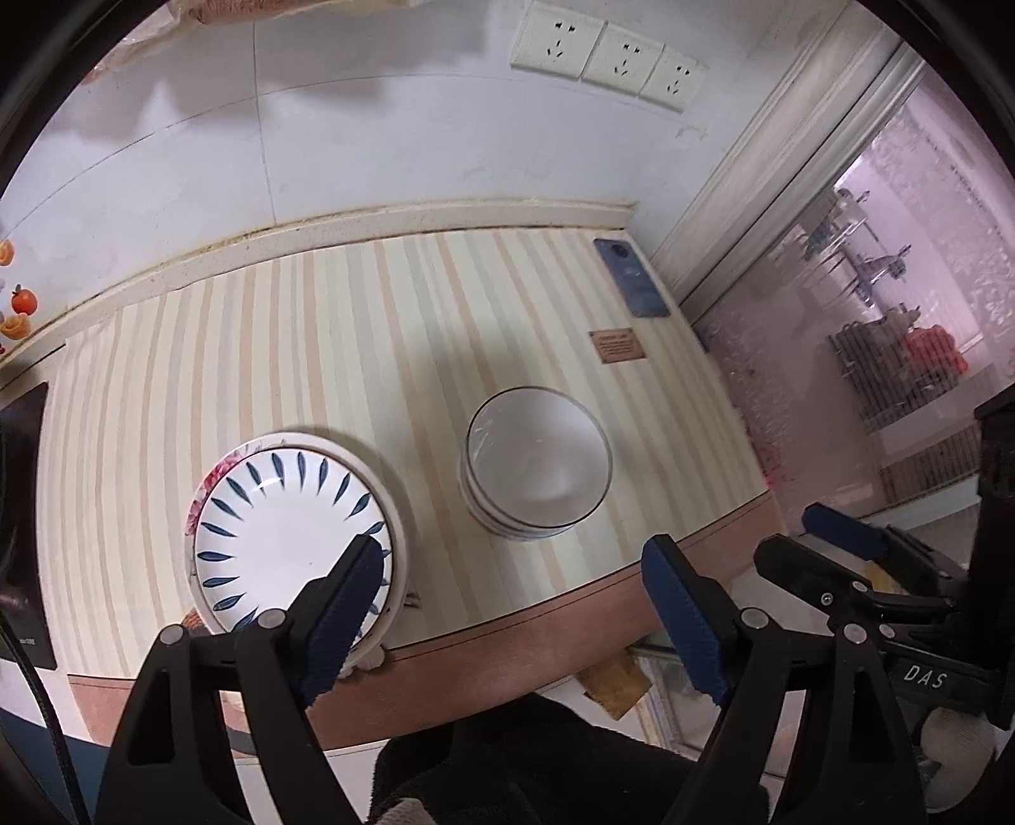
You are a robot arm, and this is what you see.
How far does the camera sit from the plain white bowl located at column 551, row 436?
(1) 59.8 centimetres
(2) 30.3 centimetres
(2) 30.3 centimetres
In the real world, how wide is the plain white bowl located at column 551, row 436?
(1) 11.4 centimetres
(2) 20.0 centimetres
(1) 11.4 centimetres
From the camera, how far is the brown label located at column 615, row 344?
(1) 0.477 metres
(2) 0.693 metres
(1) 0.477 metres
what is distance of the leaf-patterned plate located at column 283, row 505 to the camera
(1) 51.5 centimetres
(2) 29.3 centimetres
(2) 29.3 centimetres
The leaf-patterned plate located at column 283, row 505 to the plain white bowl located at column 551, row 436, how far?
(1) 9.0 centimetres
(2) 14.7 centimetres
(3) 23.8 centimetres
(3) 23.8 centimetres
